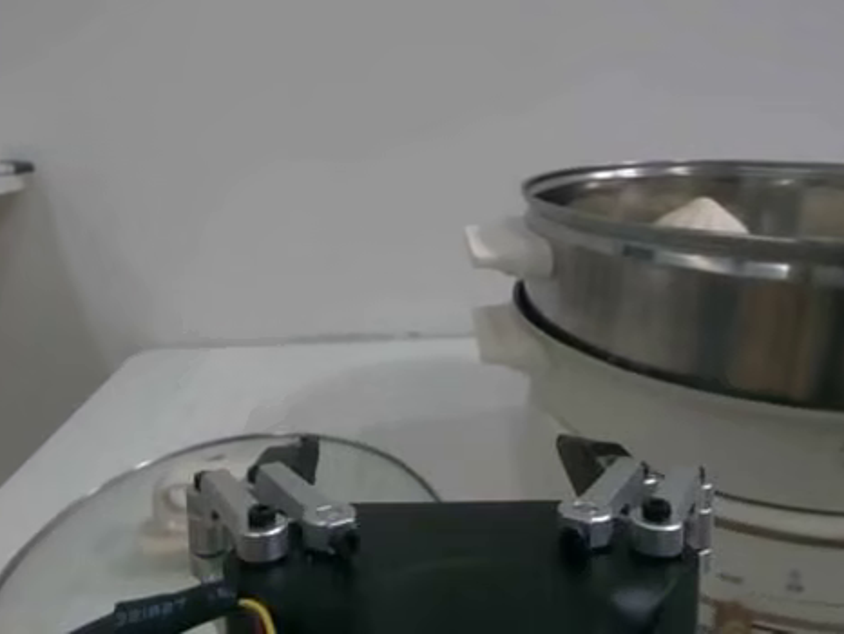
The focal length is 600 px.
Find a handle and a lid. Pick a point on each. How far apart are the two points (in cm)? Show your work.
Handle: pixel (509, 250), depth ≈ 33.6 cm
Lid: pixel (104, 557), depth ≈ 38.4 cm
Gap across the image ≈ 32.1 cm
Depth gap = 38.4 - 33.6 = 4.8 cm
Straight-line distance = √(gap across the image² + depth gap²) = √(32.1² + 4.8²) = 32.5 cm
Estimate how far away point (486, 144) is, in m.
0.64
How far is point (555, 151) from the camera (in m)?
0.64
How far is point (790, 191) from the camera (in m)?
0.45
